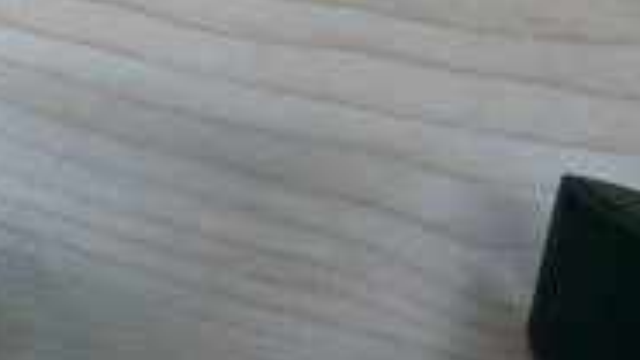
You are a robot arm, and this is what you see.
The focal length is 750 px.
How far off is the point at (64, 105) from the point at (382, 77)? [cm] Answer in a sentence.
Answer: Going straight from the point at (382, 77) to the point at (64, 105) covers 5.0 cm.
Does the point at (382, 77) lie beyond 8 cm of the camera? True or false?
Answer: True.
What's the 3D distance the point at (320, 29) to the point at (285, 358)? [cm] Answer in a sentence.
Answer: distance from the point at (320, 29) to the point at (285, 358) is roughly 5.5 cm
Calculate the distance from the point at (143, 133) to the point at (378, 257). [cm] Reply in plain English.
Answer: Straight-line distance, the point at (143, 133) to the point at (378, 257): 3.9 cm.
What's the distance from my viewpoint to the point at (153, 192)? [cm] Answer in a sentence.
Answer: The distance from the camera to the point at (153, 192) is 10.8 cm.
